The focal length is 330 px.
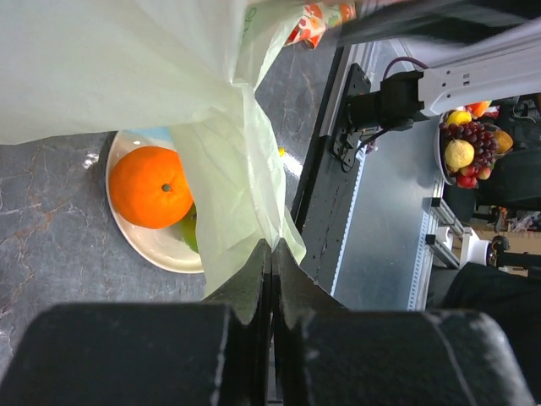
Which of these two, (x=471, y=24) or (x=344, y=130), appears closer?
(x=471, y=24)

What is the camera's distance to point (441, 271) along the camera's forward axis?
100.5cm

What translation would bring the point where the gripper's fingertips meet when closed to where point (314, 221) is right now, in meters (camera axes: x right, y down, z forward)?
(0.067, 0.010, 0.408)

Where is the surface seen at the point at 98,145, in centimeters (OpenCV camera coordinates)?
(-17.1, -5.7, 31.8)

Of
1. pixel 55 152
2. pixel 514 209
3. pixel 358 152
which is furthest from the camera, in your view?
pixel 514 209

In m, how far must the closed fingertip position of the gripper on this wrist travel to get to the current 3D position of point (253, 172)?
0.034

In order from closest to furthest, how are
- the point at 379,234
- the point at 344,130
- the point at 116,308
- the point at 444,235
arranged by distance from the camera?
the point at 116,308 → the point at 344,130 → the point at 379,234 → the point at 444,235

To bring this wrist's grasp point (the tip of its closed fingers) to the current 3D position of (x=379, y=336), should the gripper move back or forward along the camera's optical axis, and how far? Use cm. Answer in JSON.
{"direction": "back", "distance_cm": 11.7}

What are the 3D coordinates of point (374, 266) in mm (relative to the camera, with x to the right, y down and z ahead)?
(213, 134, 708)

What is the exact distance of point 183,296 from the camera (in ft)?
1.258

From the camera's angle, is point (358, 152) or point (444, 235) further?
point (444, 235)

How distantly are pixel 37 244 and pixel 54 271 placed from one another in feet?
0.090

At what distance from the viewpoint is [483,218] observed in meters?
2.841

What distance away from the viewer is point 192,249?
13.55 inches

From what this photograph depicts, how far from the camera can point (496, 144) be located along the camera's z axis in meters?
0.873

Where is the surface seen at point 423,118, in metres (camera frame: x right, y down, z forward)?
(0.236, -0.136, 0.525)

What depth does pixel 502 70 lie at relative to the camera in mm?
431

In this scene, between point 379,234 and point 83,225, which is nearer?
point 83,225

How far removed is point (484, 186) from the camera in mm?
2851

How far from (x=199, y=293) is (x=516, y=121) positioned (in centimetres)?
416.6

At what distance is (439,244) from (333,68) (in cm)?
60.4

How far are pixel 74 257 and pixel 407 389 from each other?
339 mm

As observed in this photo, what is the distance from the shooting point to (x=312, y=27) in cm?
49.6

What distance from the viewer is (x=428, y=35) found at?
0.135 meters

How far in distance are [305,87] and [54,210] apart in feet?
1.330

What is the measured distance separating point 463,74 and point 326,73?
0.221 meters

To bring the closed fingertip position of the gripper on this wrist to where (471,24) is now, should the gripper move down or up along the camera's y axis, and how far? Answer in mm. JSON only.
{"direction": "up", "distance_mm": 94}
